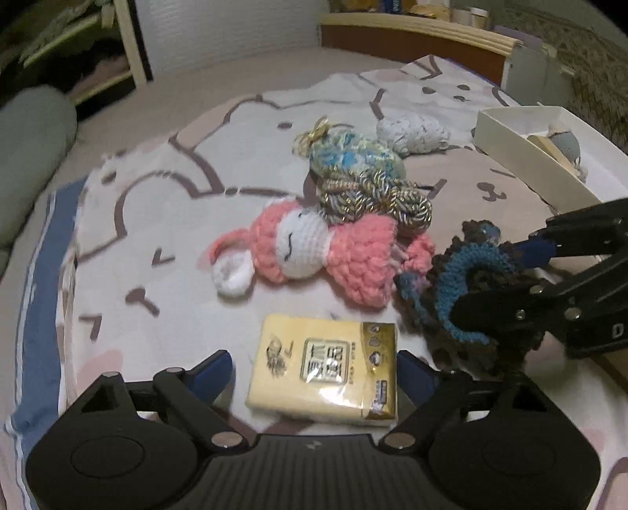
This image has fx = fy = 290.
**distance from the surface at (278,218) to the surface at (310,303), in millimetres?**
57 millimetres

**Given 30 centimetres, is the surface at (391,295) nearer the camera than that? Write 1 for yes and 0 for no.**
1

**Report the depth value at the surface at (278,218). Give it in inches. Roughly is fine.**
7 inches

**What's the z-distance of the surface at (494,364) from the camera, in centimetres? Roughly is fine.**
14 centimetres

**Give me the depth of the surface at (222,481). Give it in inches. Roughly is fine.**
2 inches

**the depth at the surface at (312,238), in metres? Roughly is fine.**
0.18 metres

